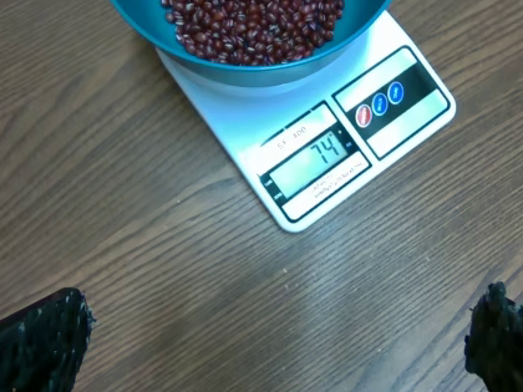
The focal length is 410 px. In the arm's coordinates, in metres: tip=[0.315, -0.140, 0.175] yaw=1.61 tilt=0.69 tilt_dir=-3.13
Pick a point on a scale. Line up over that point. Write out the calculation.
Scale: at (316, 132)
Going straight down, the gripper lands at: (280, 281)
Offset right in the picture ≈ 0.023 m
Offset up in the picture ≈ 0.097 m
Picture right, in the arm's axes = (cos(yaw), sin(yaw)) = (cos(1.61), sin(1.61)) = (-0.039, 0.999)
Picture up, in the arm's axes = (-sin(yaw), cos(yaw)) = (-0.999, -0.039)
Move = offset right · picture right + offset up · picture up = 0.023 · (-0.039, 0.999) + 0.097 · (-0.999, -0.039) = (-0.098, 0.019) m
New position = tip + move = (0.315, -0.140) + (-0.098, 0.019) = (0.217, -0.121) m
Length of the move = √((-0.098)² + 0.019²) = 0.100 m
Lined up to begin with (within 0.02 m)? 0.100 ≥ 0.02, so no
